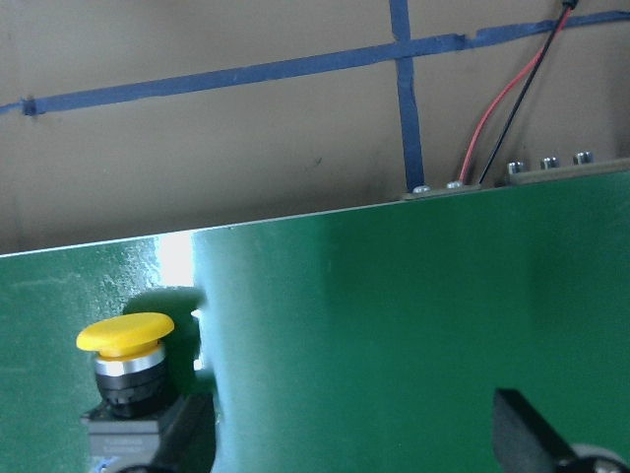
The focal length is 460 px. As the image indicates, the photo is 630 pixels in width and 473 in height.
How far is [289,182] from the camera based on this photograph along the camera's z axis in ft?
0.91

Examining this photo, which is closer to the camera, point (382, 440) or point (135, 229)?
point (382, 440)

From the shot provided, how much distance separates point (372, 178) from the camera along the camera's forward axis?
27.2 centimetres

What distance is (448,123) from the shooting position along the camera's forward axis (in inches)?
10.45

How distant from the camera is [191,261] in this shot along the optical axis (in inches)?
8.44

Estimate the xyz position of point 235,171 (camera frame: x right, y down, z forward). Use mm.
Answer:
(-50, -40, 282)

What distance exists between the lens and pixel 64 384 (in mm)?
226

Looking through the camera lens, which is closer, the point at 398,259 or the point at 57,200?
the point at 398,259

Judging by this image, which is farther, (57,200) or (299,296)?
(57,200)

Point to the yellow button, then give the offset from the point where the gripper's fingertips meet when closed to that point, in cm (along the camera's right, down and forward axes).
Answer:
(132, 379), offset (-9.5, 0.7, 4.7)

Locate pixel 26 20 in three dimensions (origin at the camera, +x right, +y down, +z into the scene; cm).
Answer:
(-18.8, -14.0, 29.3)

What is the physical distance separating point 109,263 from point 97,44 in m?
0.16

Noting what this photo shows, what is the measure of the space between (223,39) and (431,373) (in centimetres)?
22.3

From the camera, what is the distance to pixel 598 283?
0.638ft

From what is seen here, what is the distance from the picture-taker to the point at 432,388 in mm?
205

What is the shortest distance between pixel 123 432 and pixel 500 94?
0.862ft

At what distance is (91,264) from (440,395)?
175 mm

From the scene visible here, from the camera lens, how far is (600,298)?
195 mm
